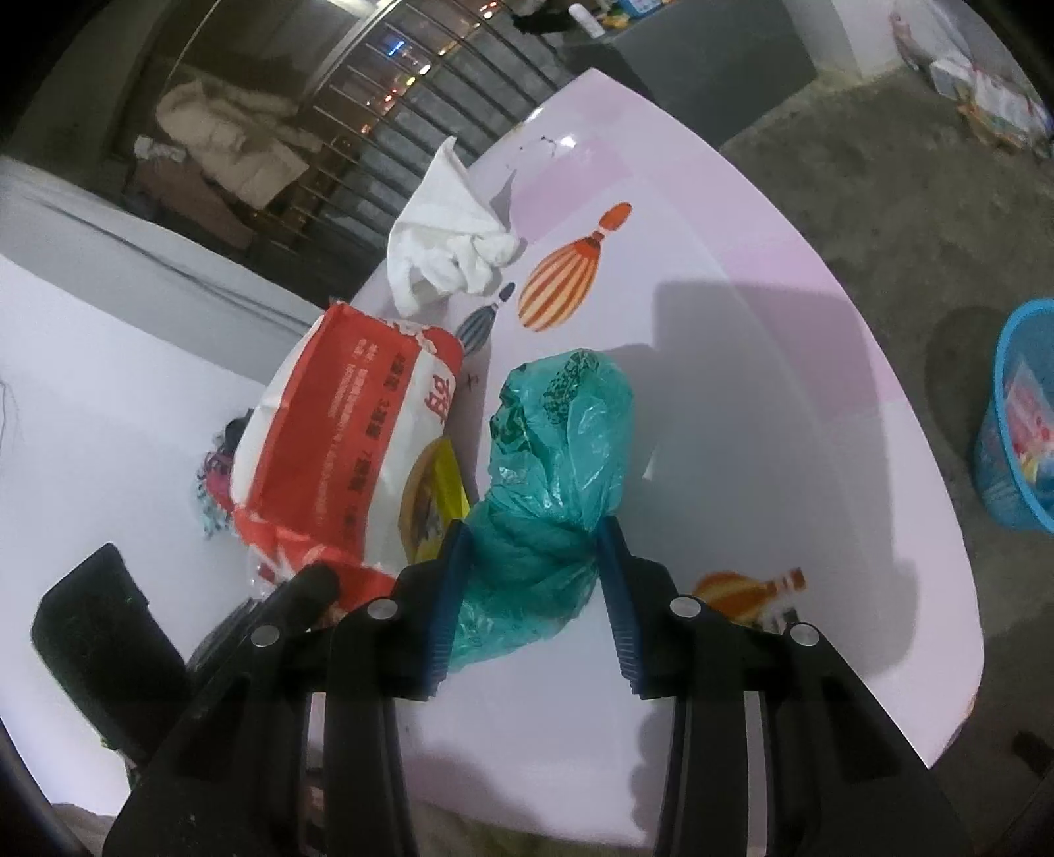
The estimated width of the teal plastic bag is 38 mm.
